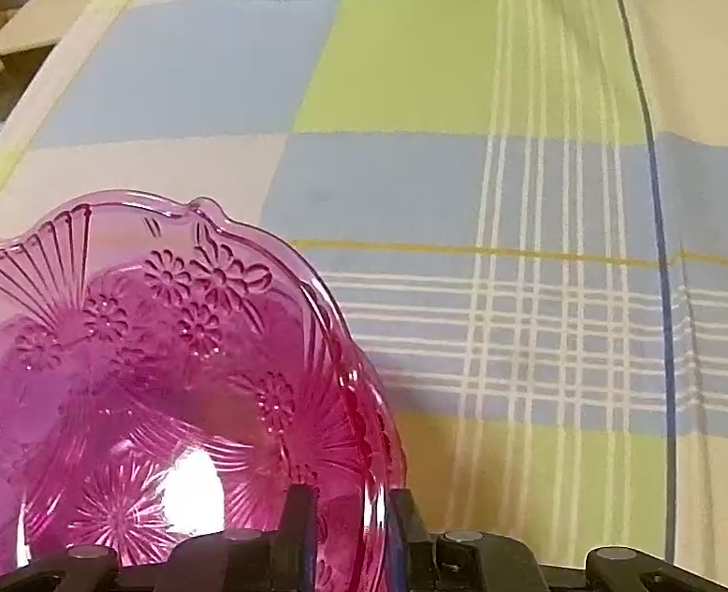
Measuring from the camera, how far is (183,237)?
192 mm

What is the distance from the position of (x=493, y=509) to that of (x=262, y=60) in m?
0.285

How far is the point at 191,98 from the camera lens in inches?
15.05

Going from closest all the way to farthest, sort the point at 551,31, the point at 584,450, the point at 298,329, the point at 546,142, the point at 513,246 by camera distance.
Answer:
the point at 298,329, the point at 584,450, the point at 513,246, the point at 546,142, the point at 551,31

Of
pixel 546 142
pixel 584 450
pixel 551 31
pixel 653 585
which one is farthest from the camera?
pixel 551 31

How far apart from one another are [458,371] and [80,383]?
0.133m

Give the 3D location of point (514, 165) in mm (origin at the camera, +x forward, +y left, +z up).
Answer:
(309, -68, 59)

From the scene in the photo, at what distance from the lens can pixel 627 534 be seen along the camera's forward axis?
20.8cm

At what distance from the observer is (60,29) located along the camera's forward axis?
120.1cm

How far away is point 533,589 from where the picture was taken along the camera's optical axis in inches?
3.08

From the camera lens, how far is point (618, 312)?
25.6 cm

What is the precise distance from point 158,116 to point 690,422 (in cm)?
31.3

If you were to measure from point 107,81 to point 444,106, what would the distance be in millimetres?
221

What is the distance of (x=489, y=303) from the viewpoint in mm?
270

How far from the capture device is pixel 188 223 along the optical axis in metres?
0.190

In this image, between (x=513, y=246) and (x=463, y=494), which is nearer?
(x=463, y=494)

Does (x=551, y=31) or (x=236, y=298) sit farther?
(x=551, y=31)

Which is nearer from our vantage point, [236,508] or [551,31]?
[236,508]

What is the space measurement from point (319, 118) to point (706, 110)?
195 mm

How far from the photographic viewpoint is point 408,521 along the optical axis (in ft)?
0.360

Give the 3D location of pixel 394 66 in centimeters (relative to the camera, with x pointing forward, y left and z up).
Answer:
(36.3, -1.7, 12.3)

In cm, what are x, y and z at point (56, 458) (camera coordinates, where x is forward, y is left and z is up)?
(20.8, 10.0, -5.2)

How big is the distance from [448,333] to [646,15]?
0.236 m
